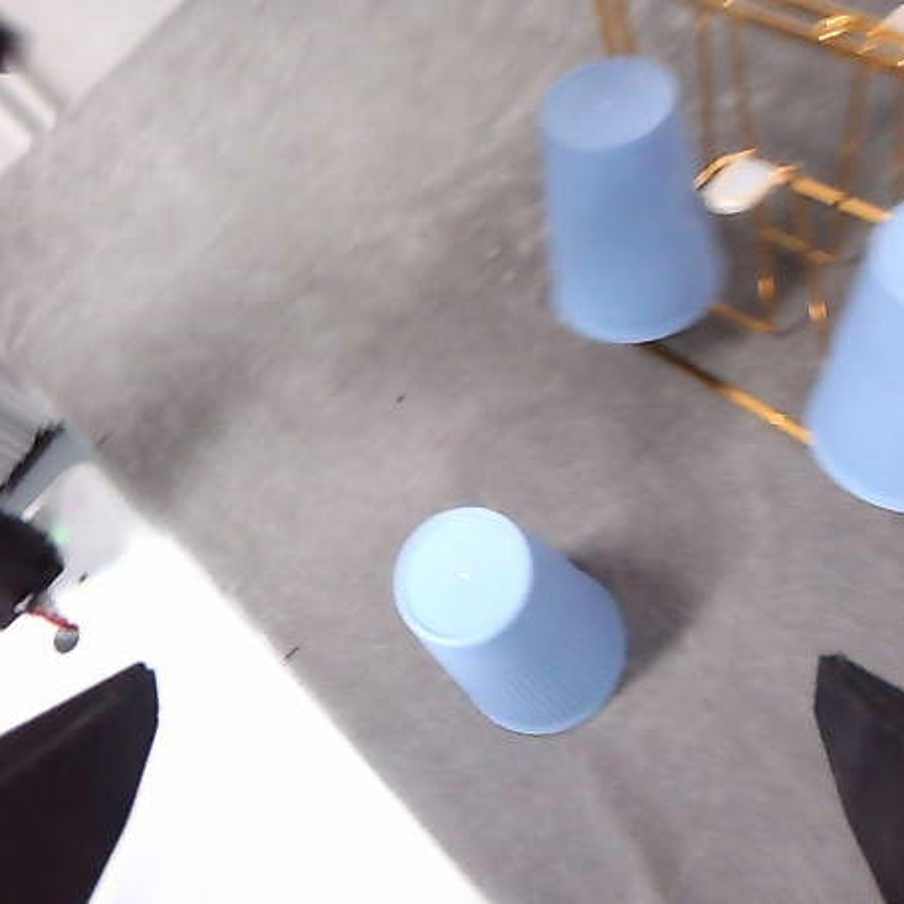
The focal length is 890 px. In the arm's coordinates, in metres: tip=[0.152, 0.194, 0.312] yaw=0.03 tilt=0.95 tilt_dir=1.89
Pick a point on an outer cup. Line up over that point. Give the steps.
Outer cup: at (516, 623)
Where the gripper would land: (753, 891)
Offset right in the image ≈ -0.059 m
Offset up in the image ≈ 0.079 m
Image right, in the arm's axes = (cos(yaw), sin(yaw)) = (cos(0.03), sin(0.03)) = (1.000, 0.030)
Image up, in the arm's axes = (-sin(yaw), cos(yaw)) = (-0.030, 1.000)
Move = offset right × image right + offset up × image up = -0.059 × (1.000, 0.030) + 0.079 × (-0.030, 1.000) = (-0.061, 0.077) m
New position = tip + move = (0.152, 0.194) + (-0.061, 0.077) = (0.091, 0.271) m
Distance to move = √((-0.061)² + 0.077²) = 0.098 m
Lined up to begin with (within 0.02 m)? 0.098 ≥ 0.02, so no
